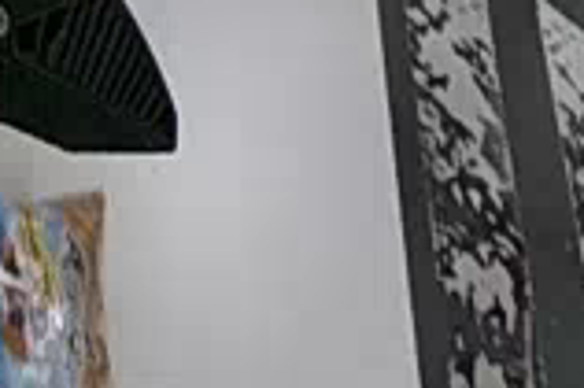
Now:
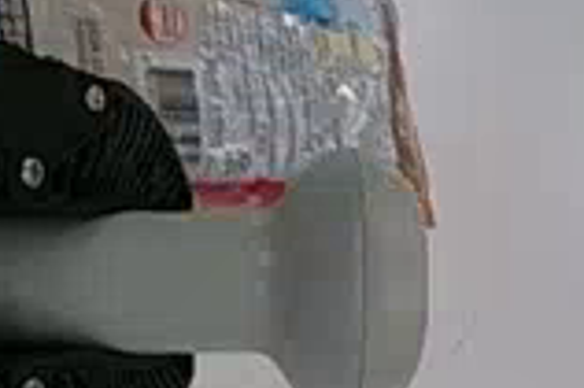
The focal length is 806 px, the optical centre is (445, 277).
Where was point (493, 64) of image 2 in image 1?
[252, 373]
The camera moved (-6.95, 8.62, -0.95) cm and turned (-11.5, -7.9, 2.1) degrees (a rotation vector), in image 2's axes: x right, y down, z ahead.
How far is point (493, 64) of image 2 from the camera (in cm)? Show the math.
In image 1: (252, 373)
Lens distortion: small
With the camera's turn undone = (252, 373) rotated by (11.5, 7.9, -2.1) degrees = (368, 215)
Disparity in y = 215 - 64 = 151 px
Pixels from centre = 215 - 277 = -62 px
Depth = (focal length * move down - pixels from centre * move ahead) / disparity = (806 * 8.62 - (-62) * (-0.95)) / 151 = (6947.72 - 58.9) / 151 = 6888.82 / 151 = 45.6 cm
